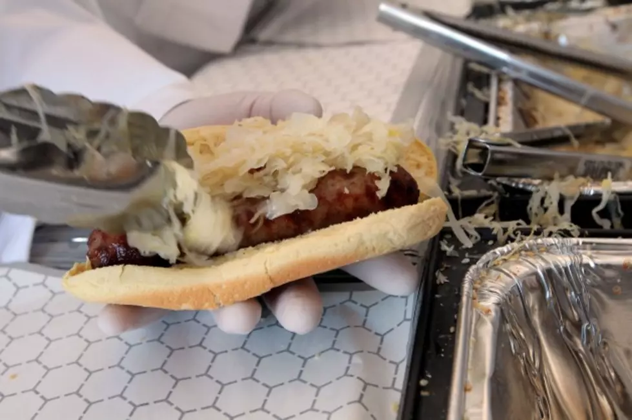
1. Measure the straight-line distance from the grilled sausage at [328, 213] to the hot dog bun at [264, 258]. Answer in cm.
3
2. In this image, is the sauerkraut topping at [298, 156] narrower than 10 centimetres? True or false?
True.
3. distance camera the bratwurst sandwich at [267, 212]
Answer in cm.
38
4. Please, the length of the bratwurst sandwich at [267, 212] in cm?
16
